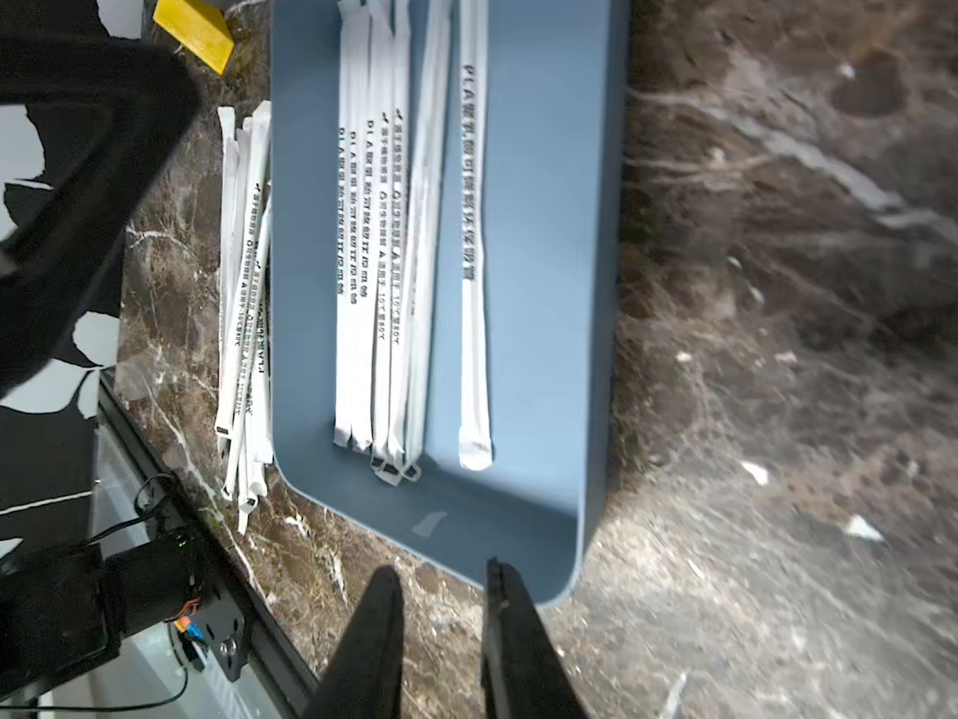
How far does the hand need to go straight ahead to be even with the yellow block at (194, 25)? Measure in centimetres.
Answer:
34.6
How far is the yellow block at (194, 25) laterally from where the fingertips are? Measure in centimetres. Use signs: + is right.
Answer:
-18.9
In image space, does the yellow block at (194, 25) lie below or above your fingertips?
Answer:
above
